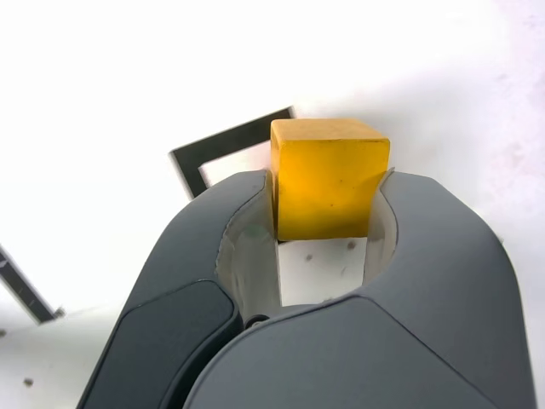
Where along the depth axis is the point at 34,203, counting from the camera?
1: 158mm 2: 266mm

2

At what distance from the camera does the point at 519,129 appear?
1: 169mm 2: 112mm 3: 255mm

3

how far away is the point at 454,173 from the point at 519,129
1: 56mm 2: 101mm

1

